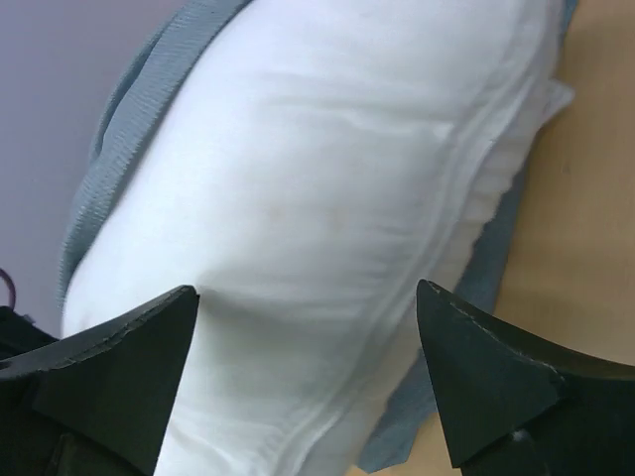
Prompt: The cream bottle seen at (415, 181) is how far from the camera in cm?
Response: not visible

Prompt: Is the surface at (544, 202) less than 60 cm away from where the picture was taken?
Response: yes

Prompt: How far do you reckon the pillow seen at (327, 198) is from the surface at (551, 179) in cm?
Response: 19.3 cm

